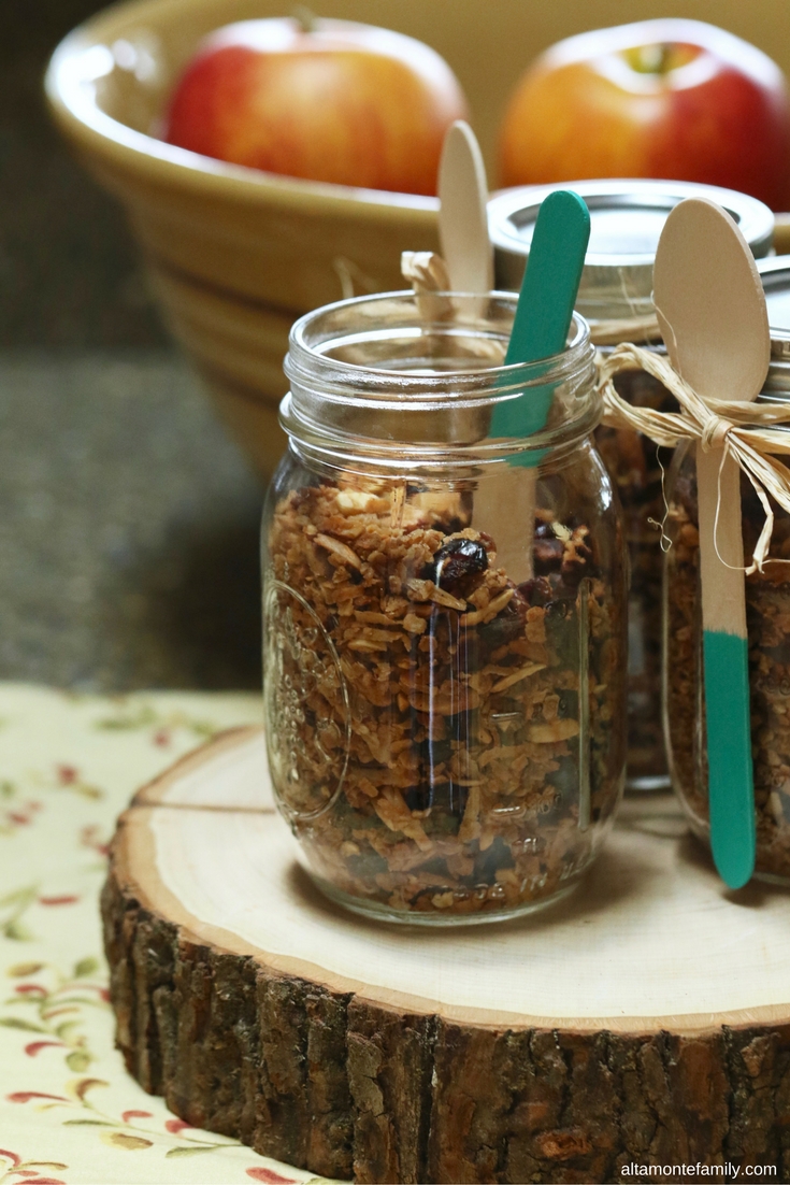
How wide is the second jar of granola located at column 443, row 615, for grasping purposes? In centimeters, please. A gripper closing on the second jar of granola located at column 443, row 615 needs an opening of about 7.8 cm.
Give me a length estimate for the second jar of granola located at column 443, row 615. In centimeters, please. The estimated length of the second jar of granola located at column 443, row 615 is 13.7 cm.
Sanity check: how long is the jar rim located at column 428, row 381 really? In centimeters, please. The maximum extent of the jar rim located at column 428, row 381 is roughly 6.8 cm.
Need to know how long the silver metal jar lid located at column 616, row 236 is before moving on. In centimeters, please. The overall length of the silver metal jar lid located at column 616, row 236 works out to 6.7 cm.
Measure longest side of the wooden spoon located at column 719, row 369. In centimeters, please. The span of the wooden spoon located at column 719, row 369 along its longest direction is 14.8 cm.
